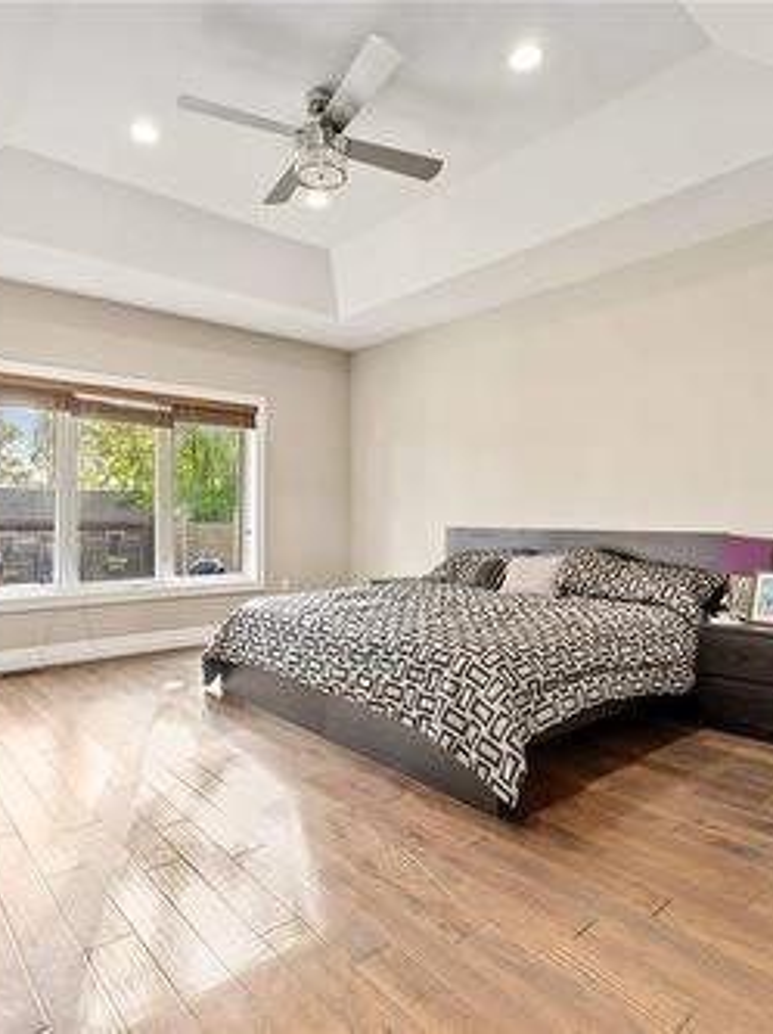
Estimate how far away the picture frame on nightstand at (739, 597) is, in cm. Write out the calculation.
Edge pixels: (742, 574), (737, 620)
True size: about 25.0 cm
Size in pixels = sqrt((742 - 737)^2 + (620 - 574)^2) = 46 px
Focal length: about 650 px
Distance from the camera = focal length * true size / size in pixels = 650 * 25.0 / 46 = 353.3 cm
